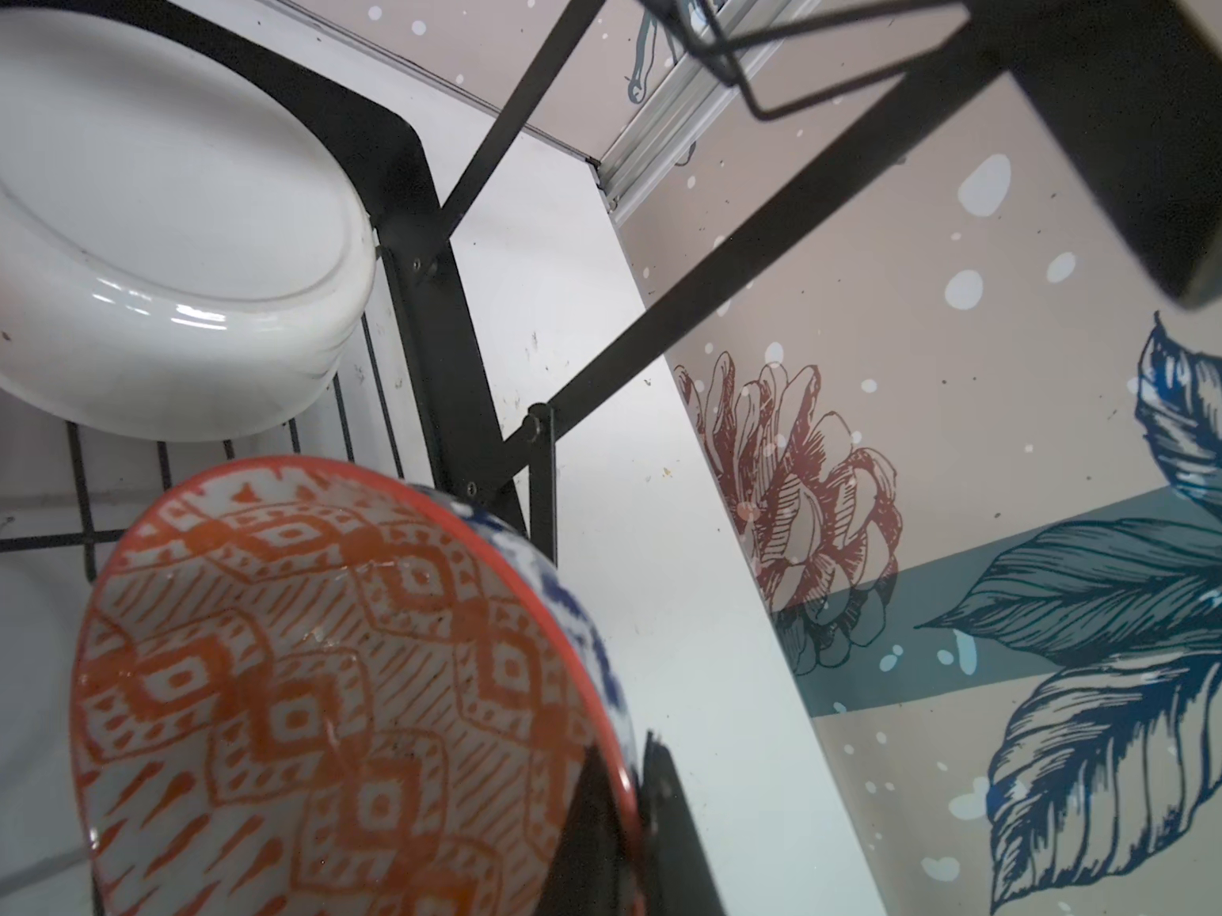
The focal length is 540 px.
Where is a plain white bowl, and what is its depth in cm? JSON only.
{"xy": [133, 235], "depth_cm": 13.2}
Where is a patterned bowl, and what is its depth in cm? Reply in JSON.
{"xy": [344, 684], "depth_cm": 13.6}
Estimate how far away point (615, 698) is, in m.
0.082
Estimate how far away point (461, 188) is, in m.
0.204
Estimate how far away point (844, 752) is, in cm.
44.0
